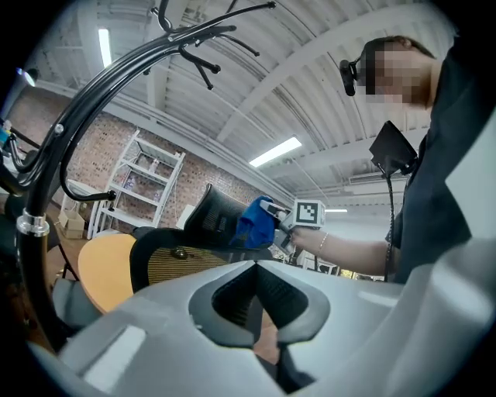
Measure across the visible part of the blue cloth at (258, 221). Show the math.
Actual size ≈ 18.2 cm
Opposite edges: (249, 248), (267, 196)
Size in pixels = √((267 - 249)² + (248 - 196)²) = 55 px
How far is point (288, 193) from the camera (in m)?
3.610
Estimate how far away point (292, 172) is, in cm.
265.8
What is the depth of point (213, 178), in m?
2.791
